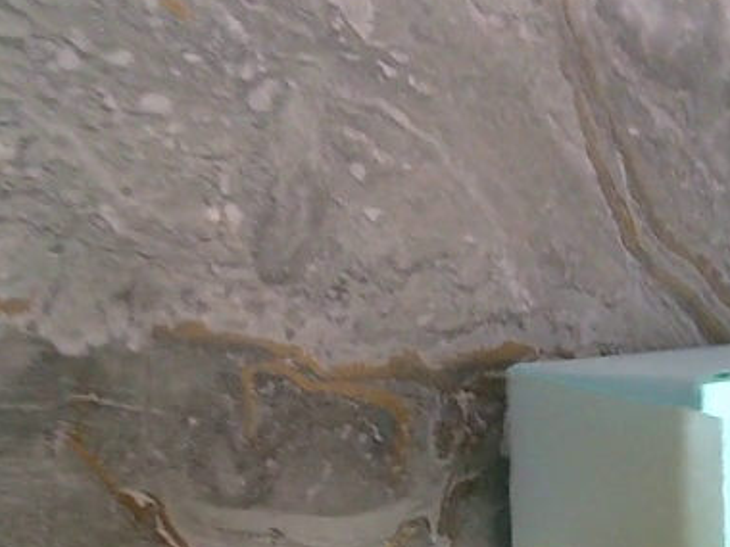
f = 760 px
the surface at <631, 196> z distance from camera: 138 mm.
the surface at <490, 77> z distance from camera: 128 mm.
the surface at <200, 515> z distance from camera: 110 mm.
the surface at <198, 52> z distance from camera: 111 mm.
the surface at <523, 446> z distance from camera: 120 mm.
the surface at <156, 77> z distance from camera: 109 mm.
